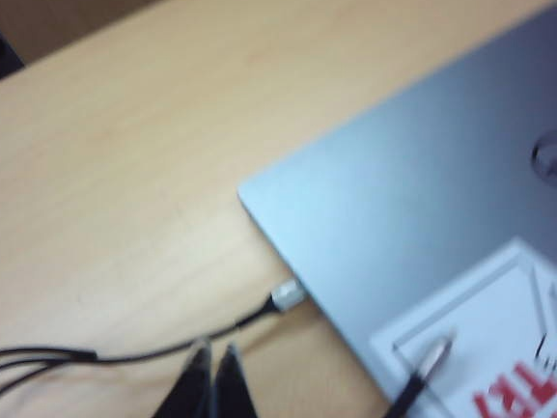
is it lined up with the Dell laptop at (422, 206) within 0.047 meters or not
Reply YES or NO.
NO
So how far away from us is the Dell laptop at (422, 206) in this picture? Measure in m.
0.246 meters
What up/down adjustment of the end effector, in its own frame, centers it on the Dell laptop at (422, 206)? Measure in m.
down by 0.049 meters
